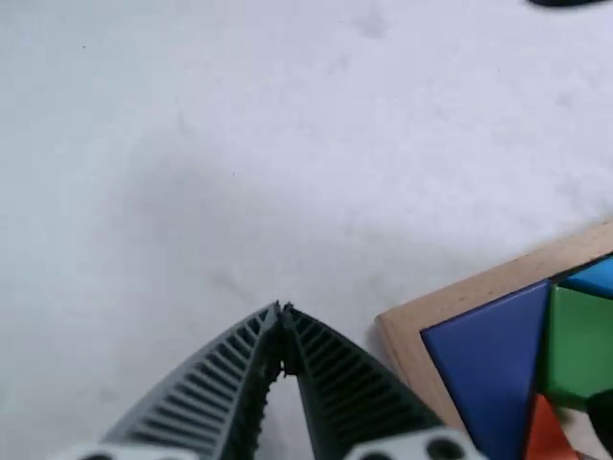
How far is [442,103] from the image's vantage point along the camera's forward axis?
0.620 ft

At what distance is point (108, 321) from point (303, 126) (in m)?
0.106

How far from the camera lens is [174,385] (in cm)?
9.4

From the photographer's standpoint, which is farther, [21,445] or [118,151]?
[118,151]

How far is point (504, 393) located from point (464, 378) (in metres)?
0.012

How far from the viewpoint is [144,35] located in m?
0.201

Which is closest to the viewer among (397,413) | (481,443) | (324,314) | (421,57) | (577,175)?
(397,413)

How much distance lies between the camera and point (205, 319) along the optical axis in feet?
0.494

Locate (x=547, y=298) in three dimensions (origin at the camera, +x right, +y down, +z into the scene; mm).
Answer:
(84, 24, 152)

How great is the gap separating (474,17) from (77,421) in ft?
0.771

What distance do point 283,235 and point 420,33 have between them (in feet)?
0.396

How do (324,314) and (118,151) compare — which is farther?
(118,151)

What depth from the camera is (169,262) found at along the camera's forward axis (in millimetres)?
158

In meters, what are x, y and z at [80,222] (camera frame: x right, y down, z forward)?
(-0.085, -0.003, 0.164)

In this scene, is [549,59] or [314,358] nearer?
[314,358]

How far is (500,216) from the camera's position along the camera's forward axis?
6.62 inches

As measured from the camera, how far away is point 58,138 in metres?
0.178

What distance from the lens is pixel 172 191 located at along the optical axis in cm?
17.0

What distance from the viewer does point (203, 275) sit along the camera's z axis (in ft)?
0.514

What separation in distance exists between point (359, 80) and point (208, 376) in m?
0.146

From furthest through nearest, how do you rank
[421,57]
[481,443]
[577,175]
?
[421,57] > [577,175] > [481,443]

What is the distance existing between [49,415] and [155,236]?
0.067 metres

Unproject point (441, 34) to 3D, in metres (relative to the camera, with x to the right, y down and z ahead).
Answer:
(0.064, -0.092, 0.205)
